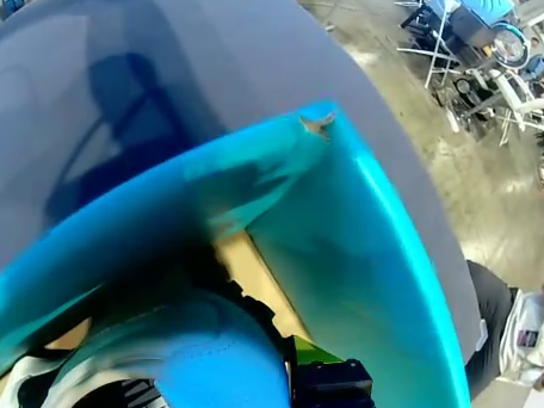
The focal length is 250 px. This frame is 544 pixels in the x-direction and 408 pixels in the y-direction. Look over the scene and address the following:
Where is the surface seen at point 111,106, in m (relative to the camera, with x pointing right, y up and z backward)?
(-0.145, 0.095, -0.186)

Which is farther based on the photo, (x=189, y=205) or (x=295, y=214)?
(x=295, y=214)

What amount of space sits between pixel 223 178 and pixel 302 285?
0.10 meters

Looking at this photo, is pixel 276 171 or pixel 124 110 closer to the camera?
pixel 276 171

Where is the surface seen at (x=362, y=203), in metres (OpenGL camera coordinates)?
(0.024, 0.001, -0.066)

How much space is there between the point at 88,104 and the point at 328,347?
29.4 centimetres

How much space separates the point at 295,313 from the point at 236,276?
2.13 inches

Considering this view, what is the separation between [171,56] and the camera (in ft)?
0.71

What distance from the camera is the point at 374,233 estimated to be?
2.63 inches

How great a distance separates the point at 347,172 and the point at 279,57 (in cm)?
24.4

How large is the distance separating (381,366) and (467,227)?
1921 millimetres

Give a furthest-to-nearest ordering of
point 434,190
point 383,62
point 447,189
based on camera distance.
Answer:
point 383,62 → point 447,189 → point 434,190

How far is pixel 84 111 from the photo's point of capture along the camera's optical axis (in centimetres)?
17.7

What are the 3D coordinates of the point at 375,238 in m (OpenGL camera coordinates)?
(0.029, -0.009, -0.067)

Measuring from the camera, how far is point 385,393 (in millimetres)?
104

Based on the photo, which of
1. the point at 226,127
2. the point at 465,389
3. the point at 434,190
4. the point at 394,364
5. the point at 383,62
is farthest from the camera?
the point at 383,62

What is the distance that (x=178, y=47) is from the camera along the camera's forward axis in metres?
0.22

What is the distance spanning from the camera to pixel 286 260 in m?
0.14

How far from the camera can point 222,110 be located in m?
0.21

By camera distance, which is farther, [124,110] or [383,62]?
[383,62]

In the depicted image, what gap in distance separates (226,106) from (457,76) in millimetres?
3153

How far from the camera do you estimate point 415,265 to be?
5.8 centimetres

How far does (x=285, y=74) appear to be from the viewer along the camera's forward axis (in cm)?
24.6
